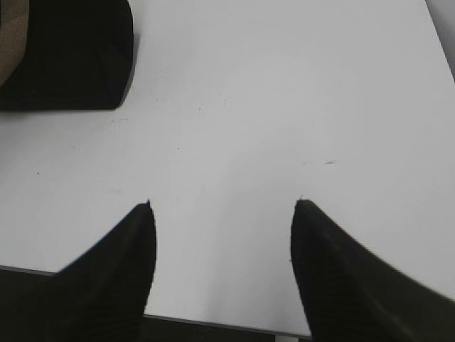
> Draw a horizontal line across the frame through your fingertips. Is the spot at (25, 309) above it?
No.
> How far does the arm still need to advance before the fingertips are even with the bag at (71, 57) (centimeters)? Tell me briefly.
28.5 cm forward.
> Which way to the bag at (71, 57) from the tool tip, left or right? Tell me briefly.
Hmm, left.
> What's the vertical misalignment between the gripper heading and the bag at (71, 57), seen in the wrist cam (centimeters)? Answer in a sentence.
You need 1.6 cm up.
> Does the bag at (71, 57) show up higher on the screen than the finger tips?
Yes.
